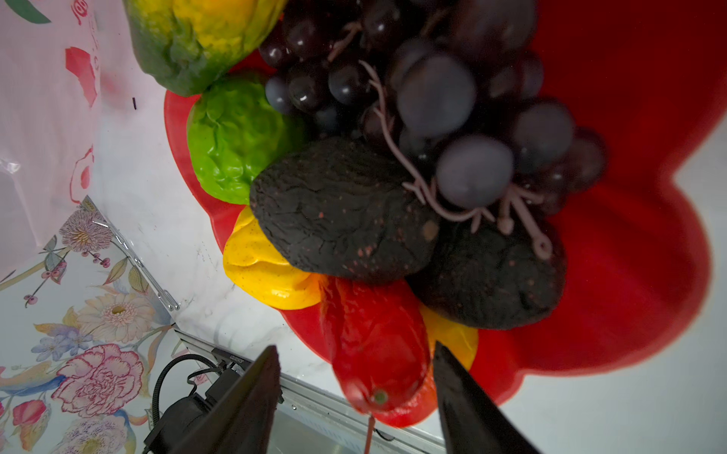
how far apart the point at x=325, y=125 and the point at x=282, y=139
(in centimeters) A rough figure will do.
Somewhere around 3 centimeters.

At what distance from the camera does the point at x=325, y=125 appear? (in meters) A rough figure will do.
0.11 meters, roughly.

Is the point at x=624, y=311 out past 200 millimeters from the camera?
No

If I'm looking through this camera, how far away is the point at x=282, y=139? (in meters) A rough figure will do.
That's 0.13 meters.

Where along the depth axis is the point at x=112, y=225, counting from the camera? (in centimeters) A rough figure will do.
53 centimeters, roughly.

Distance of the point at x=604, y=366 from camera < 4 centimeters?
No

